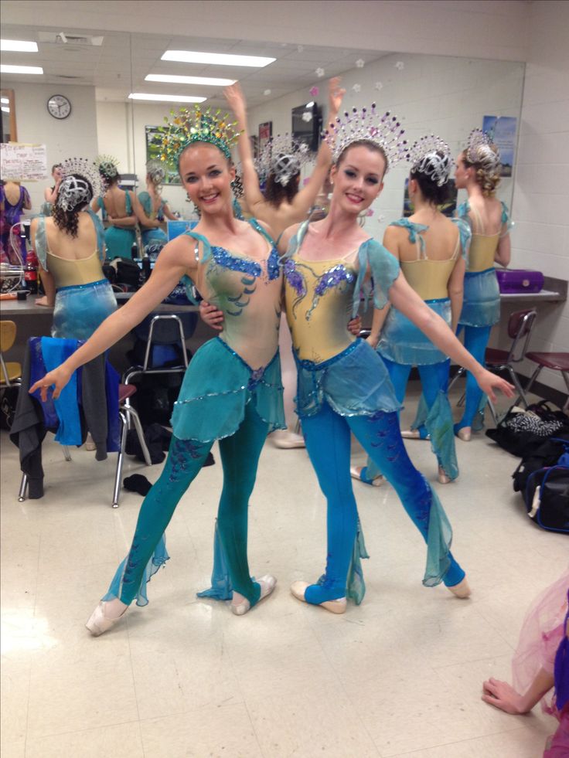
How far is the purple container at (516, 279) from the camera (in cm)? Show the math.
Edge pixels: (497, 280), (544, 280)
Real span ≈ 31.4 cm
Span in pixels = 544 − 497 = 47 px
Focal length ≈ 660 px
Depth = focal length × real span / span in pixels = 660 × 31.4 / 47 = 440.9 cm
